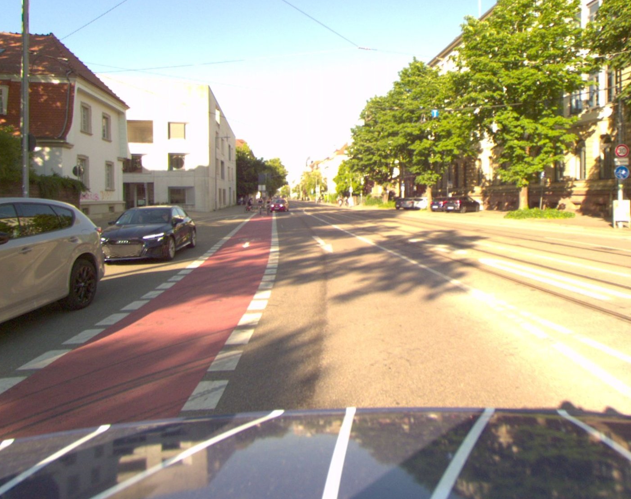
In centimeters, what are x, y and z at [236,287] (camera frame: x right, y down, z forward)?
(-148, 69, 830)

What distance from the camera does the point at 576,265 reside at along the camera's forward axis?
9.12m

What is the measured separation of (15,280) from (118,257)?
198 inches

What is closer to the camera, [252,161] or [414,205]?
[414,205]

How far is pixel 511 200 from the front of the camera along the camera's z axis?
35369 mm

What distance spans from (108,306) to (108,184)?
24177mm

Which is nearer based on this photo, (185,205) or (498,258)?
(498,258)

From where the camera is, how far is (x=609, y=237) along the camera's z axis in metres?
15.3

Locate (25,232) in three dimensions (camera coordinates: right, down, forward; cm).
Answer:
(-368, -25, 563)

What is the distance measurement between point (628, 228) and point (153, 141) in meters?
42.6

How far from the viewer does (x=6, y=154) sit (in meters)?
15.7

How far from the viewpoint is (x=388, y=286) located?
7.68m

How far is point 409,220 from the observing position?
87.0 feet

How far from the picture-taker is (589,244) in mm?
12813

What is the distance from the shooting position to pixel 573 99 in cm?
2711

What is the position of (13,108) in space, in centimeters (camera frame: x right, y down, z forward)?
(-1519, -725, 2163)

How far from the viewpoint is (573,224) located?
2036cm

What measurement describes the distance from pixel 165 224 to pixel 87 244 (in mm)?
5768

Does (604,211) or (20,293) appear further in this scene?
(604,211)

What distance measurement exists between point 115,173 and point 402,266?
2551 cm

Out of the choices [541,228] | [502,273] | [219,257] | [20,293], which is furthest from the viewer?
[541,228]

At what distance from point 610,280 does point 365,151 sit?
164ft

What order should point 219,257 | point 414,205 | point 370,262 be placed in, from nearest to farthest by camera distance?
point 370,262
point 219,257
point 414,205
